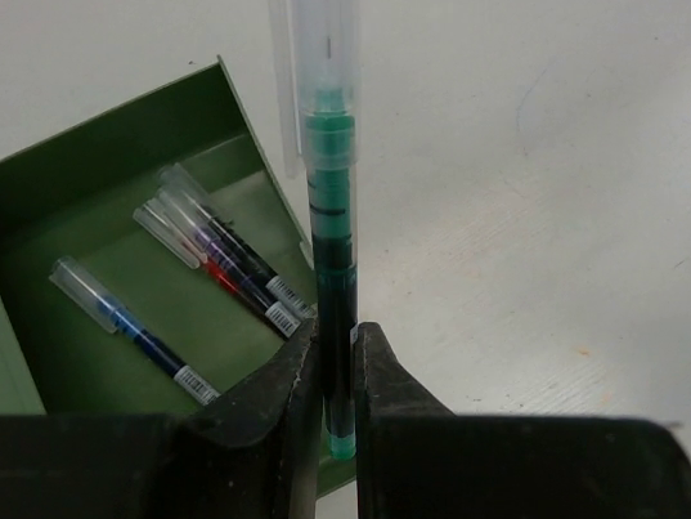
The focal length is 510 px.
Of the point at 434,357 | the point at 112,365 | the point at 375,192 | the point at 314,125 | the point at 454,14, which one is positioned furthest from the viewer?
the point at 454,14

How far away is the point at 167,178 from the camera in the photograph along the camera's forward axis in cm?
26.8

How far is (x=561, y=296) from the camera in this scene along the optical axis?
0.393 m

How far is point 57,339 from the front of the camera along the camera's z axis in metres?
0.253

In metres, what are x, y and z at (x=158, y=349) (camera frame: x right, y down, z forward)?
(-0.090, 0.044, 0.246)

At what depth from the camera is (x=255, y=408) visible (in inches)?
3.24

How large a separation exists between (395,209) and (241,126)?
172mm

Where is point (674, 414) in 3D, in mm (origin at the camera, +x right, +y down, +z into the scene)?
(251, 117, 370)

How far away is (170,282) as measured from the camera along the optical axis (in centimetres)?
26.0

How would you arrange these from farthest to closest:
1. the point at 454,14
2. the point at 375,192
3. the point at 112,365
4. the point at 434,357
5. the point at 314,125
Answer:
1. the point at 454,14
2. the point at 375,192
3. the point at 434,357
4. the point at 112,365
5. the point at 314,125

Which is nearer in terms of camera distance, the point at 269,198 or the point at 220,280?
the point at 220,280

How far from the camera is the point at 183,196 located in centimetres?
26.2

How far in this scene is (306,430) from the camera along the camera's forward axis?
0.278 feet

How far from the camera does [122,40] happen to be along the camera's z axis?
1.522ft

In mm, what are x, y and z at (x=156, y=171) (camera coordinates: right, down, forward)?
(-100, -46, 270)

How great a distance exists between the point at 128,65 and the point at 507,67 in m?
0.335

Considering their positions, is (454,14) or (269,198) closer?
(269,198)

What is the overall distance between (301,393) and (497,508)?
6.5 centimetres

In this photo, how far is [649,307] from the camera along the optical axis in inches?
15.24

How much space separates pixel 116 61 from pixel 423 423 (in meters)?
0.511

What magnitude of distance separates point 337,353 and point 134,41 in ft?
1.462

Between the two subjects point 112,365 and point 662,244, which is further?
point 662,244

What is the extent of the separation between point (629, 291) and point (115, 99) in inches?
18.23
